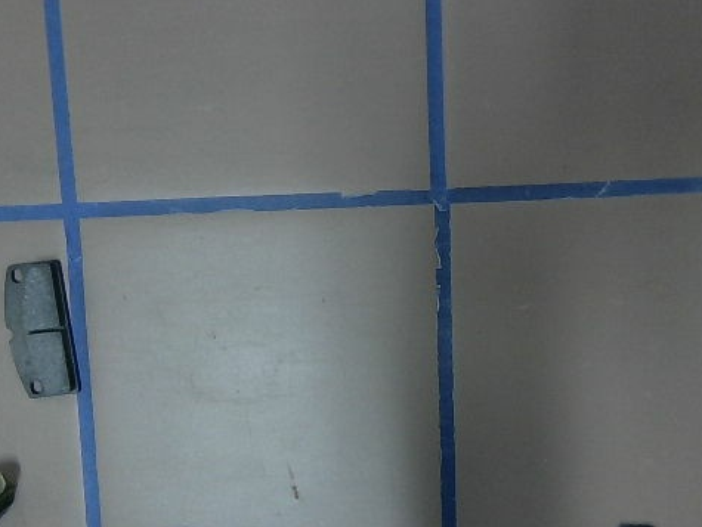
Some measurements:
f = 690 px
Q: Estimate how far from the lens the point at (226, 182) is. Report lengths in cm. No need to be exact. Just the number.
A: 45
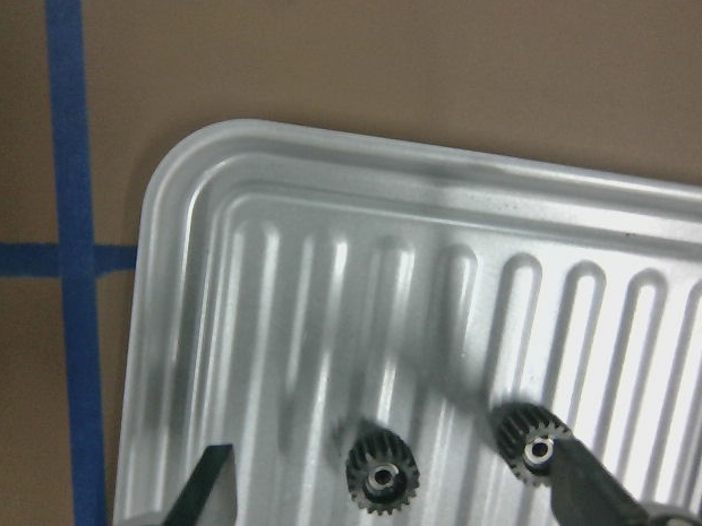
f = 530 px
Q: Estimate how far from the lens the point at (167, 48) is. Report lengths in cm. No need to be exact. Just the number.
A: 15
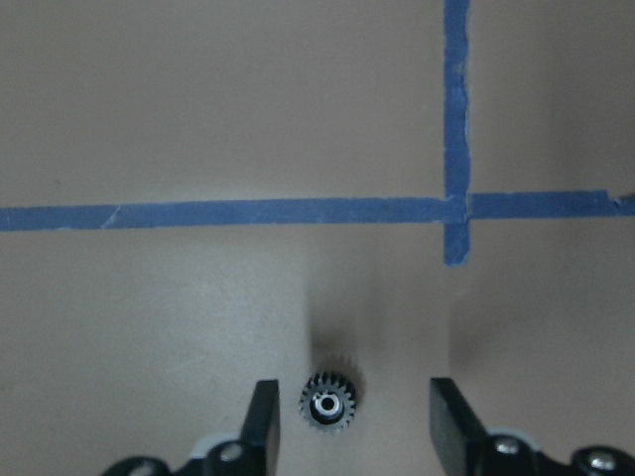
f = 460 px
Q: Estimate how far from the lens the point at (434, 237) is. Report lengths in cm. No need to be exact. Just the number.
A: 18
